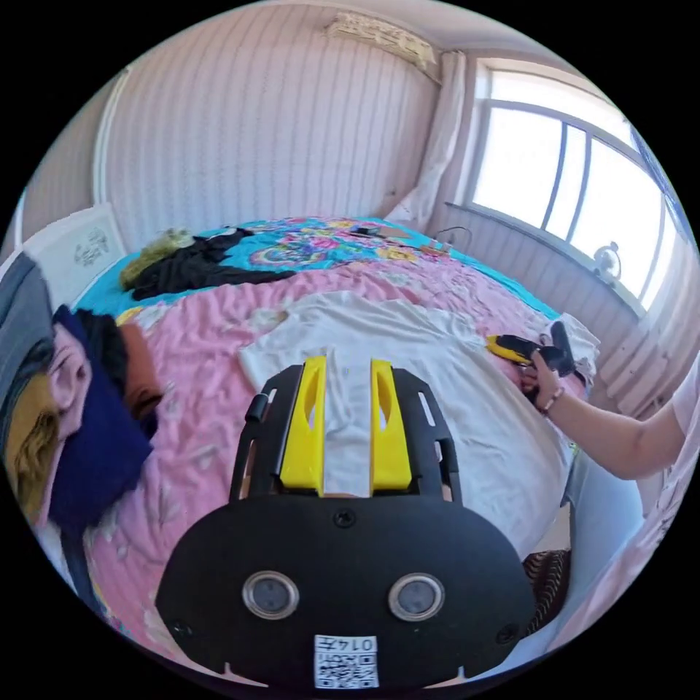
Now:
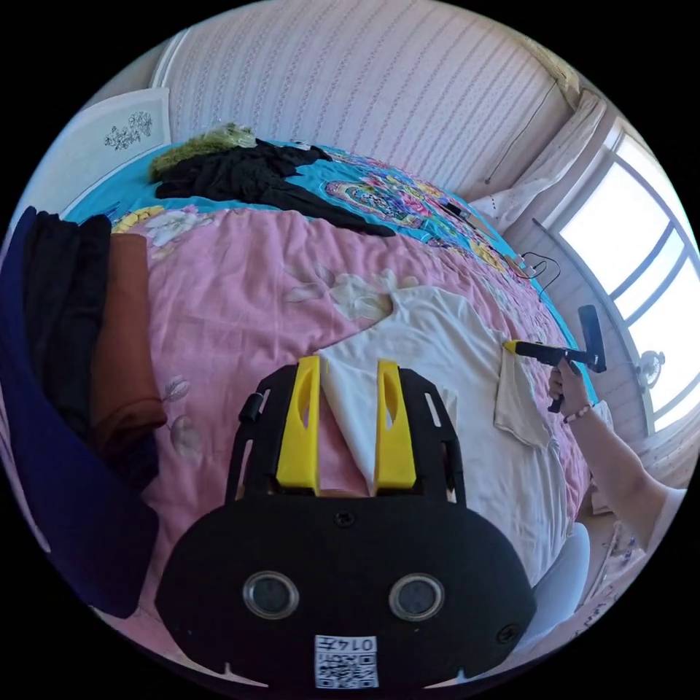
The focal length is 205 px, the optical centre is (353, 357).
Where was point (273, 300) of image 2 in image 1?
[214, 334]
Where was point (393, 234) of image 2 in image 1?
[295, 273]
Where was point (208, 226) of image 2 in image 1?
[174, 310]
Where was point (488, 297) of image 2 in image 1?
[381, 282]
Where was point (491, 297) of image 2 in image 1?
[385, 281]
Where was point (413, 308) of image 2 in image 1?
[301, 311]
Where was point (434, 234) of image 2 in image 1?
[336, 259]
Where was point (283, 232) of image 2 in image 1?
[219, 299]
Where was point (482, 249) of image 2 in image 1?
[390, 250]
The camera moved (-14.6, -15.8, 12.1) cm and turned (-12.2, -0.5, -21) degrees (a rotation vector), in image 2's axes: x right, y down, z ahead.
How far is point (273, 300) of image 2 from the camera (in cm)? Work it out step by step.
Same point in image 1: (214, 334)
Lens distortion: too large to triangulate
Depth ≈ 23.0 cm
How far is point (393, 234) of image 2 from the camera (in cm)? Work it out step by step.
Same point in image 1: (295, 273)
Lens distortion: too large to triangulate
Depth ≈ 42.3 cm
